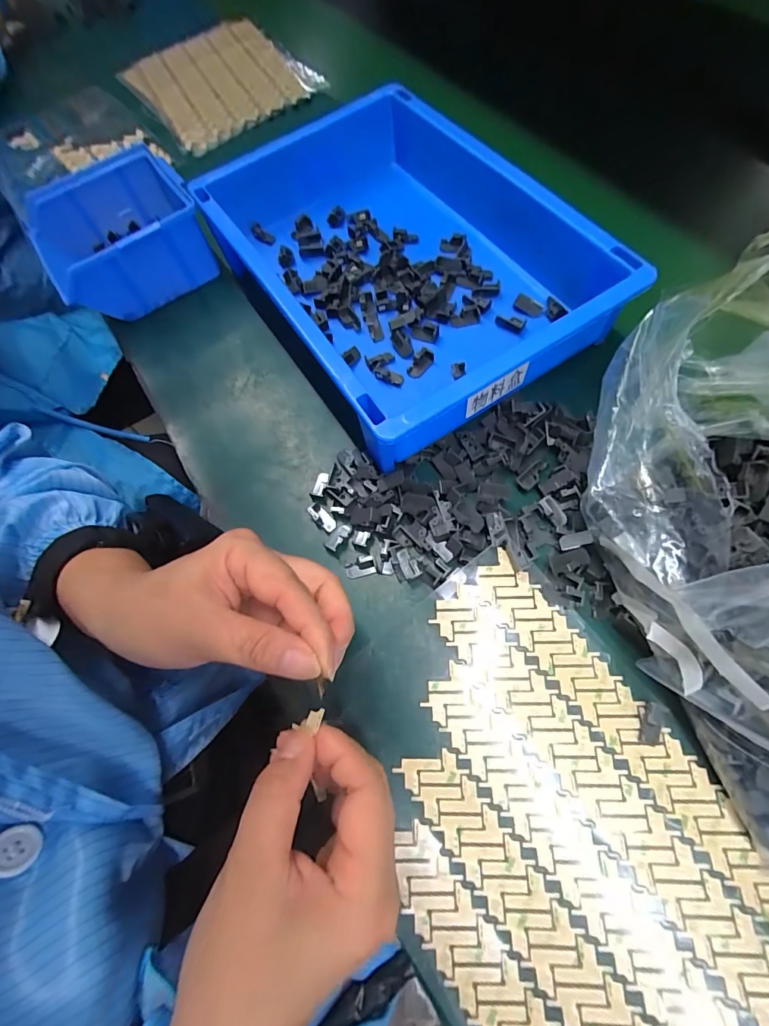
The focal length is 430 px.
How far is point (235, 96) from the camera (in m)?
0.52
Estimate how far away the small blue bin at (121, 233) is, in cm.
38.7
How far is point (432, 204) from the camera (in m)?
0.30
